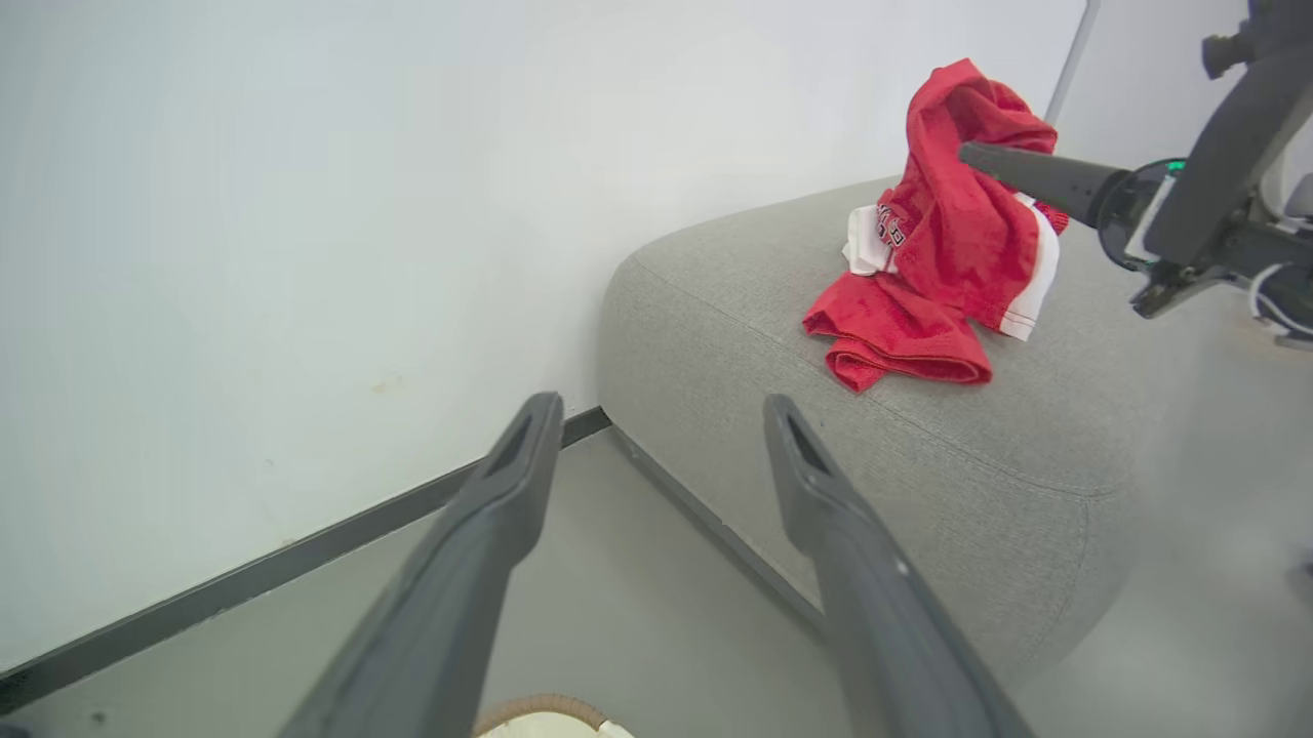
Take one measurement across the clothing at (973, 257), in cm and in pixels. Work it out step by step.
Actual span ≈ 16.2 cm
Edge pixels: (874, 205), (1044, 295)
Span in pixels = √((1044 - 874)² + (295 - 205)²) = 192 px
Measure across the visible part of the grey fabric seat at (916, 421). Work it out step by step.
Actual span ≈ 50.1 cm
Edge pixels: (600, 345), (1132, 473)
Span in pixels = √((1132 - 600)² + (473 - 345)²) = 547 px
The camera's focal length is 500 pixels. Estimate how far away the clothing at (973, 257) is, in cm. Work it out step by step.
Depth = focal length · actual span / span in pixels = 500 · 16.2 / 192 = 42.2 cm
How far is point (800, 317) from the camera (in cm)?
45.5
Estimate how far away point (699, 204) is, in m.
0.716
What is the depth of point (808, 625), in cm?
57.4
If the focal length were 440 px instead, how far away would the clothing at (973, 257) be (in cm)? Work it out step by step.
Depth = focal length · actual span / span in pixels = 440 · 16.2 / 192 = 37.1 cm
